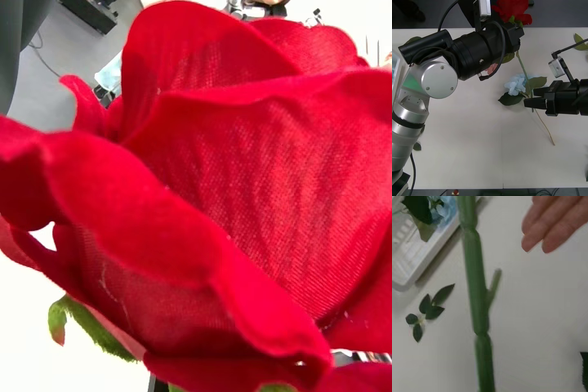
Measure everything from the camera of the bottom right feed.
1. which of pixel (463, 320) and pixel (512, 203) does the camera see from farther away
pixel (512, 203)
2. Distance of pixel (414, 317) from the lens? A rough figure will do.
approx. 58 cm
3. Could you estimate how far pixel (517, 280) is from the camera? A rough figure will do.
approx. 43 cm
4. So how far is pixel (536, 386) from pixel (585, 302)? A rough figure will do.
approx. 14 cm
